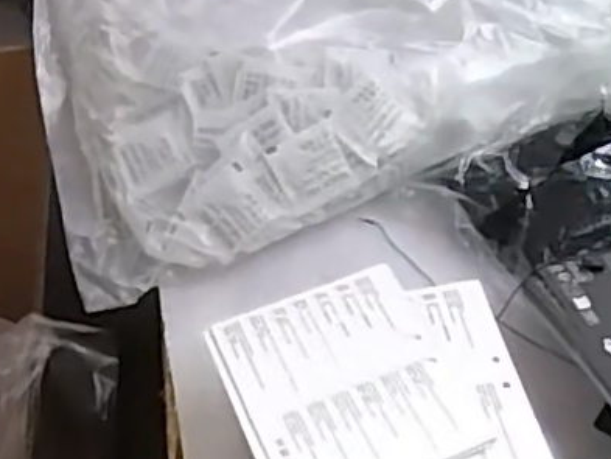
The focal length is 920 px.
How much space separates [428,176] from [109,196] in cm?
18.4

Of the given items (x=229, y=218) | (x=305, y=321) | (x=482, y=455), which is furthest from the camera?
(x=229, y=218)

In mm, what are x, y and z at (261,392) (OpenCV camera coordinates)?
(-19, 70, 405)

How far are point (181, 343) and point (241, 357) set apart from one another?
0.266ft

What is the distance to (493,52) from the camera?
542 mm

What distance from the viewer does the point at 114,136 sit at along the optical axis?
20.98 inches

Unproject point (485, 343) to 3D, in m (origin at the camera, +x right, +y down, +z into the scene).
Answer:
(0.082, 0.051, 0.426)

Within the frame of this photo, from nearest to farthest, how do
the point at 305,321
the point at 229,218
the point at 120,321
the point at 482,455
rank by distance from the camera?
the point at 482,455
the point at 305,321
the point at 229,218
the point at 120,321

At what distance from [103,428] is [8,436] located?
6.9 centimetres

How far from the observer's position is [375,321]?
43.2cm

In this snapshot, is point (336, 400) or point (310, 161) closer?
point (336, 400)

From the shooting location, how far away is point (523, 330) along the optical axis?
49.1 centimetres

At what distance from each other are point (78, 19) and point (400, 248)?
0.256 m

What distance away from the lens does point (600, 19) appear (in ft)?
1.979

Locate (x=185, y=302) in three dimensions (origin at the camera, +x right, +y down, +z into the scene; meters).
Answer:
(-0.066, 0.040, 0.508)

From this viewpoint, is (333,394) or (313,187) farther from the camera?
(313,187)

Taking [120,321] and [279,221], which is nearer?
[279,221]

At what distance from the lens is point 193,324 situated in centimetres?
50.0

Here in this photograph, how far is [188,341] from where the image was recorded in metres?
0.488

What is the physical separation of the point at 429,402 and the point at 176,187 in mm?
191

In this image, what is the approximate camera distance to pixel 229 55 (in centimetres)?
52.8

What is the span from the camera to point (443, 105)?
53.3 cm

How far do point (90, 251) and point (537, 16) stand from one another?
327 mm
